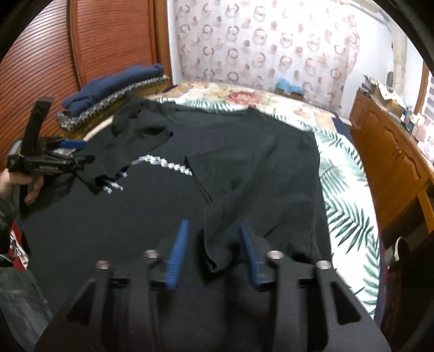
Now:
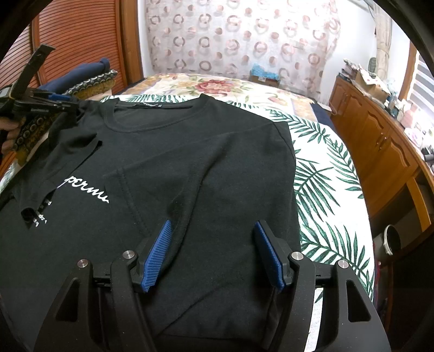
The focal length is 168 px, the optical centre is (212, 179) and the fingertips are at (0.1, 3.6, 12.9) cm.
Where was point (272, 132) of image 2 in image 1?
[304, 138]
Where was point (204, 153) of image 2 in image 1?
[260, 146]
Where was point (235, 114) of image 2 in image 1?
[276, 123]
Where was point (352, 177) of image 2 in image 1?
[360, 172]
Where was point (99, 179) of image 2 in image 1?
[180, 158]
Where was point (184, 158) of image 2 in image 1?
[248, 149]
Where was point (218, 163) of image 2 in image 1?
[270, 154]
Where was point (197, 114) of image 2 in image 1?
[247, 120]
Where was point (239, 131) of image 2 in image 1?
[281, 135]
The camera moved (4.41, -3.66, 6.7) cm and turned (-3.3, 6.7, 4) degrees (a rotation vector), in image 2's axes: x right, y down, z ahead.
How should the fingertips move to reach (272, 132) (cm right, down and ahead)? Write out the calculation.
Same point in image 1: (304, 138)
Lens distortion: too large to triangulate
Depth by eye ≈ 17.7 cm
Right of the camera ≈ 6.9 cm
Down from the camera ≈ -5.3 cm
Offset = (right, down, depth) − fingertips = (6.9, -5.3, 17.7) − (0.1, 3.6, 12.9) = (6.8, -8.9, 4.8) cm
Is that point where the fingertips would close? no
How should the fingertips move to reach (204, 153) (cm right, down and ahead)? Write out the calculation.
Same point in image 1: (260, 146)
Lens distortion: too large to triangulate
Depth by eye ≈ 15.6 cm
Right of the camera = (x − centre x) × depth / focal length = (204 − 212) × 15.6 / 168 = -0.7 cm
Down from the camera = (y − centre y) × depth / focal length = (153 − 179) × 15.6 / 168 = -2.4 cm
Offset = (right, down, depth) − fingertips = (-0.7, -2.4, 15.6) − (0.1, 3.6, 12.9) = (-0.8, -6.0, 2.7) cm
Is that point where the fingertips would close? no
